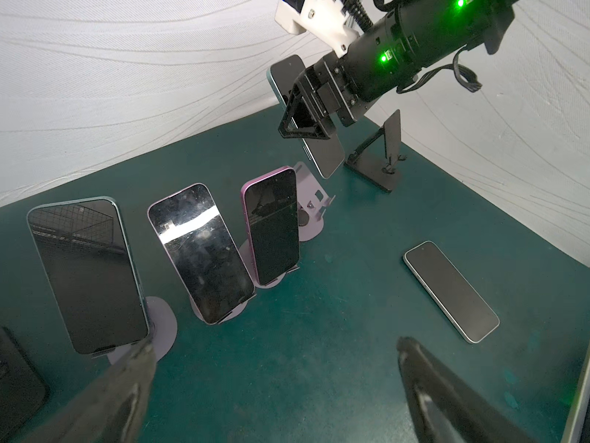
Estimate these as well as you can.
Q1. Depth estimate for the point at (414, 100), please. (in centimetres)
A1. The depth is 63.2 cm.

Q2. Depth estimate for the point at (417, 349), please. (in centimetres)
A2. The depth is 9.0 cm.

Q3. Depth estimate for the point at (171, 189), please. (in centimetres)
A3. The depth is 44.2 cm.

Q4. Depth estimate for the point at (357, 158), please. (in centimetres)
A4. The depth is 56.2 cm.

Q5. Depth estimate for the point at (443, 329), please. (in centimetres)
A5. The depth is 39.1 cm.

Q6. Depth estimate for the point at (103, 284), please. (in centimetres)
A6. The depth is 22.9 cm.

